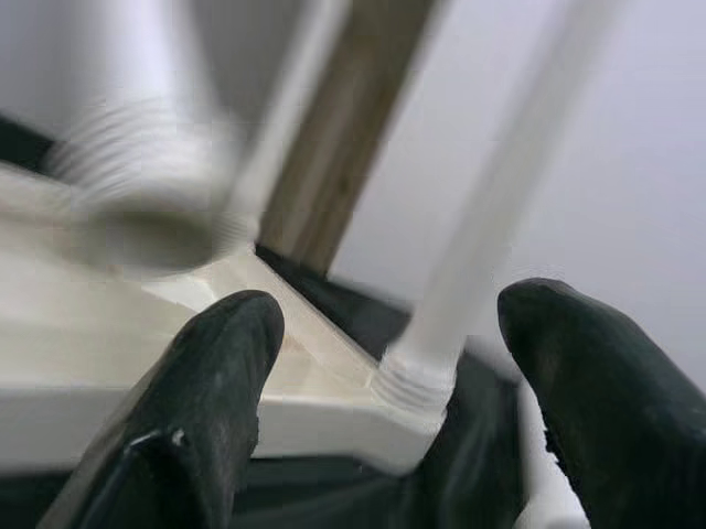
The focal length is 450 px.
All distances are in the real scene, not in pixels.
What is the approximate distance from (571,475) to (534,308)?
3.0cm

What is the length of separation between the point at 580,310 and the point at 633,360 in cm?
1.4

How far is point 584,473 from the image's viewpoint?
69 millimetres

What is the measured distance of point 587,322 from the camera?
2.93 inches

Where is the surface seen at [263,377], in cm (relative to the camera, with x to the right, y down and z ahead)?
(-1.9, 2.5, 9.5)

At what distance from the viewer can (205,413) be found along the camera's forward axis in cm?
6.1

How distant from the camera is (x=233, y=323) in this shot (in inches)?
3.08

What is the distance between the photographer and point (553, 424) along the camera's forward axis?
0.078 metres

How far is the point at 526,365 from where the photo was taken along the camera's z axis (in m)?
0.090

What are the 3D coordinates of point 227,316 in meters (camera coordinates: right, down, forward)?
(-0.022, 0.010, 0.080)

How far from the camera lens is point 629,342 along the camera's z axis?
0.067 m

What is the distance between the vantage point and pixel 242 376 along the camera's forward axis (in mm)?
75

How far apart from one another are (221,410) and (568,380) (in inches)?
2.24

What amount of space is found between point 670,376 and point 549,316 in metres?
0.023
